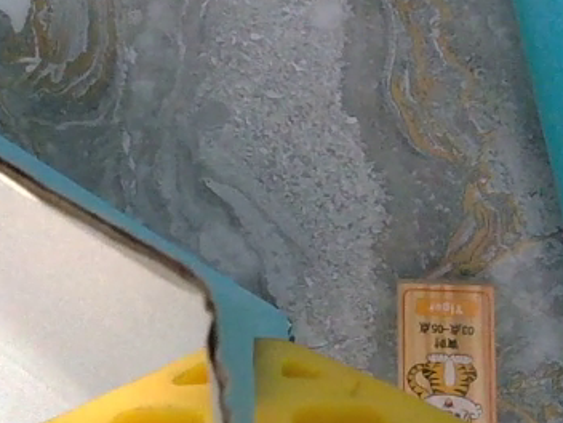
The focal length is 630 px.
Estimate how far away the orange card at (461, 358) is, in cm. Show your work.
Actual size ≈ 2.8 cm
Edges: (400, 358), (495, 358)
Size in pixels = 495 - 400 = 95 px
Depth = focal length · actual size / size in pixels = 630 · 2.8 / 95 = 18.6 cm
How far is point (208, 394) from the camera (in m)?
0.075
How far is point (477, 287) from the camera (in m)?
0.193
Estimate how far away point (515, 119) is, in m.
0.209
